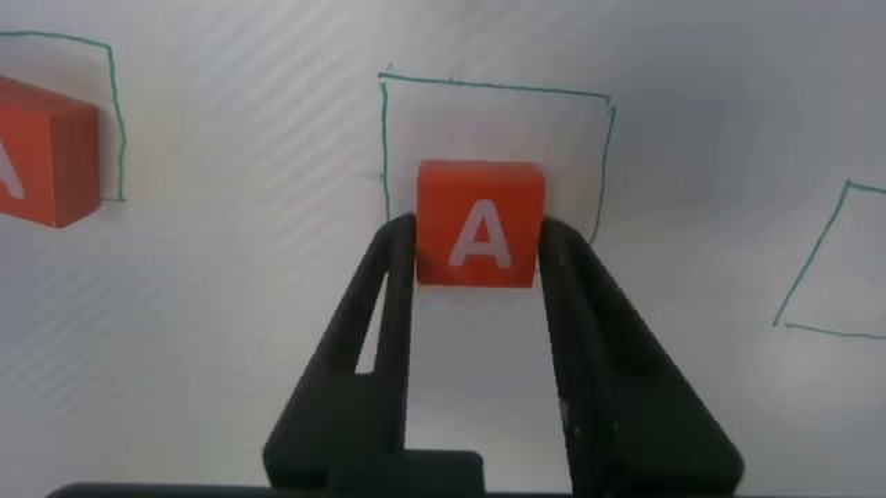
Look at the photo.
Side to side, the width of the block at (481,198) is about 30 mm.
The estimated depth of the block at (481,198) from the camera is 107 mm.
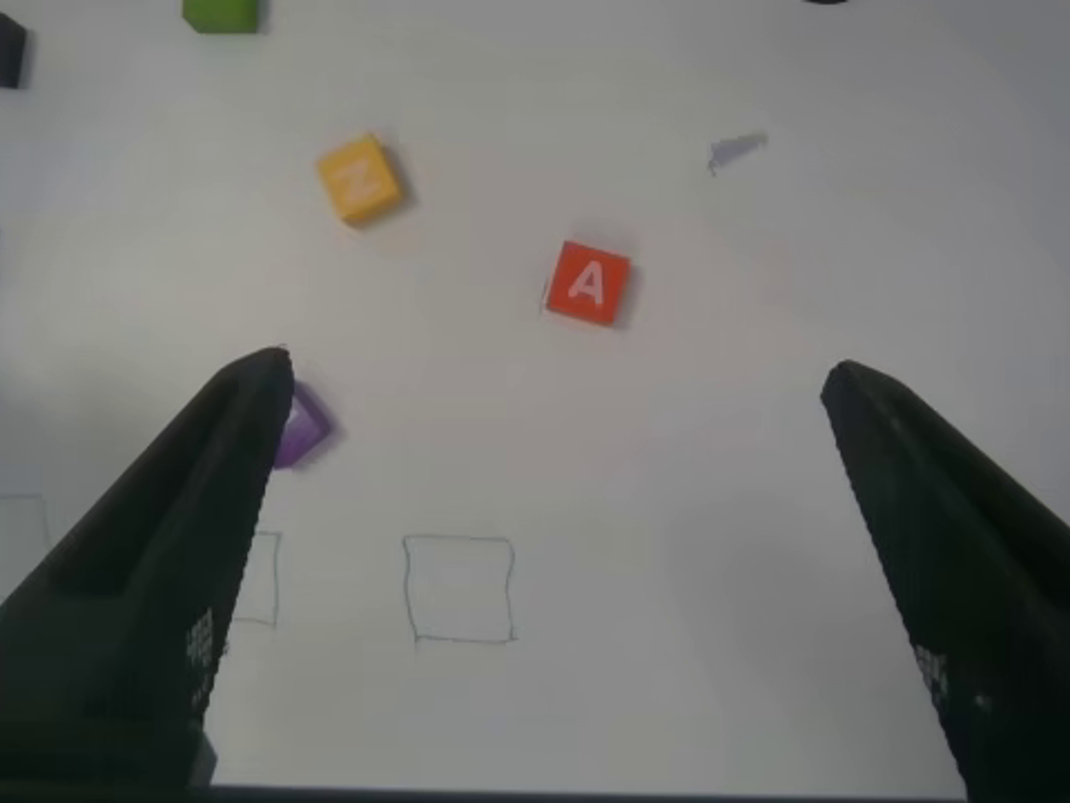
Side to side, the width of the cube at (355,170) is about 29 mm.
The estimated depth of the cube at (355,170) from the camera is 320 mm.
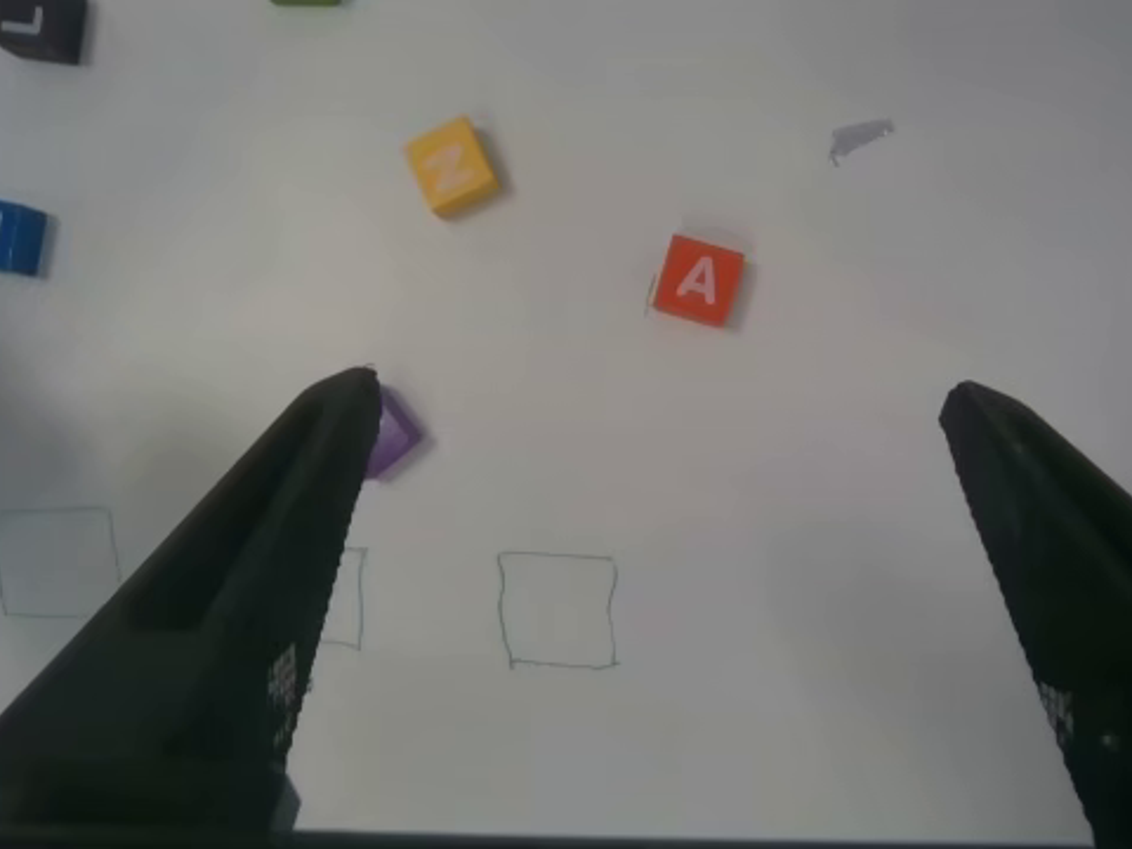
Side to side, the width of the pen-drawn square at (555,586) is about 47 mm.
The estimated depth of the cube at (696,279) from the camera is 306 mm.
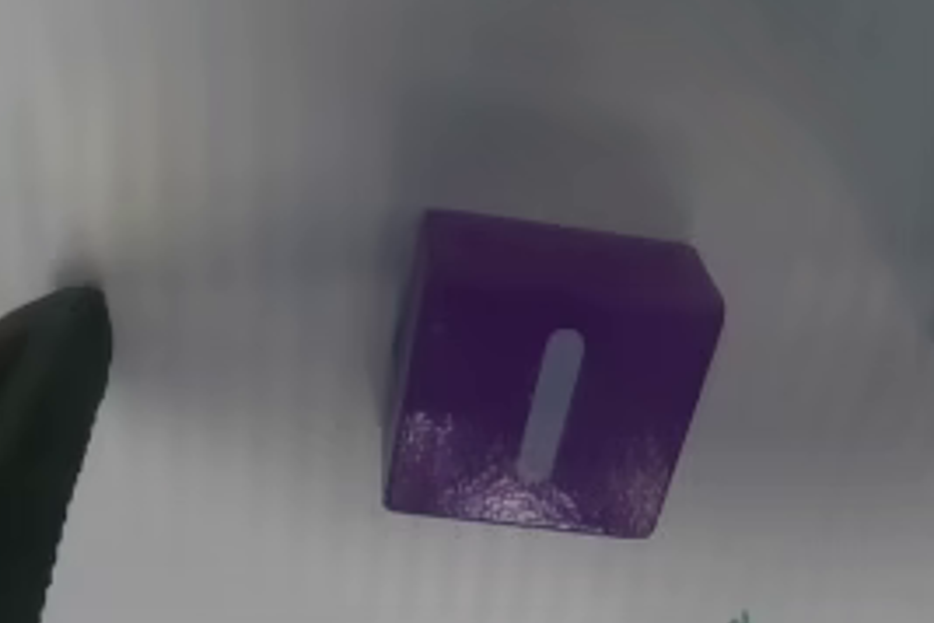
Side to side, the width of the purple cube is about 30 mm.
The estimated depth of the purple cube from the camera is 110 mm.
